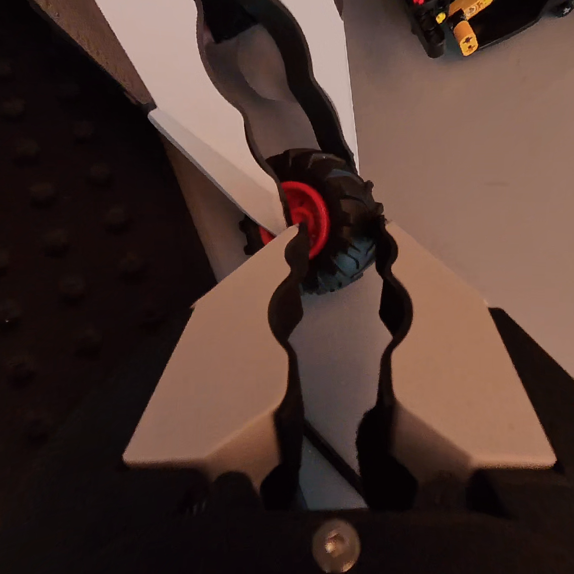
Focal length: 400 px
<question>Let me know the depth of the spot at pixel 377,216. A rough figure will do.</question>
<answer>14cm</answer>
<question>Let me know the depth of the spot at pixel 481,223. A rough figure will do.</question>
<answer>18cm</answer>
<question>Let me know the depth of the spot at pixel 278,436. A rough figure will do.</question>
<answer>7cm</answer>
